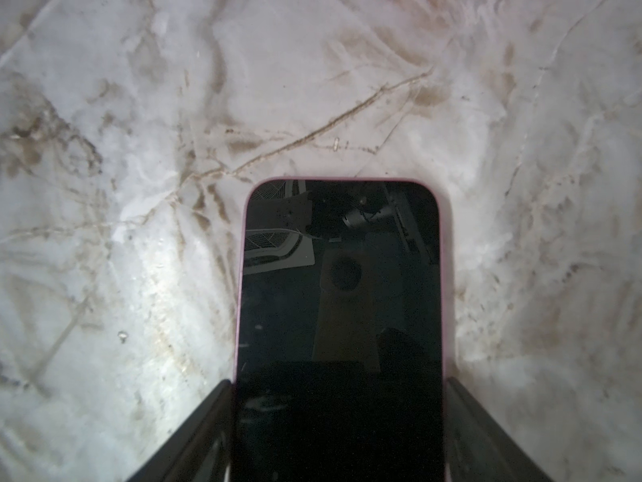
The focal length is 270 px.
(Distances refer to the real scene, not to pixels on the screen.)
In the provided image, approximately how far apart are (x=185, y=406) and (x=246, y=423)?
0.027m

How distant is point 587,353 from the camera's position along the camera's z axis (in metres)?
0.093

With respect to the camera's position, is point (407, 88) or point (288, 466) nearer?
point (288, 466)

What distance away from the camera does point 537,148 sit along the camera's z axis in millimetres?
104

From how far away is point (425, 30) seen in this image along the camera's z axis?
0.114m

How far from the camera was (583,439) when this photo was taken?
0.090 meters

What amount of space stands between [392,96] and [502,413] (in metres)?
0.122

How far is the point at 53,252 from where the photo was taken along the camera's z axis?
0.373ft

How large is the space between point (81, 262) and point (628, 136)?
225 millimetres

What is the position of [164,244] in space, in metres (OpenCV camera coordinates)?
(-0.061, 0.001, 0.111)

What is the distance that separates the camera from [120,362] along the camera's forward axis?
106mm

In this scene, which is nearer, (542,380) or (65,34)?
(542,380)

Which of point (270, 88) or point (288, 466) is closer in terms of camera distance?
point (288, 466)

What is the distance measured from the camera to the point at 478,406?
75 mm

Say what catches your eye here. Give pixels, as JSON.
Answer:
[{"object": "dark-screened phone", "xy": [340, 271]}]

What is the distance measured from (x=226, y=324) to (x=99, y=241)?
0.060 meters

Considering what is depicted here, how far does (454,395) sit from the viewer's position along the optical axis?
0.082 m

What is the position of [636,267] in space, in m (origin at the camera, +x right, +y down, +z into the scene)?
(0.122, 0.009, 0.096)
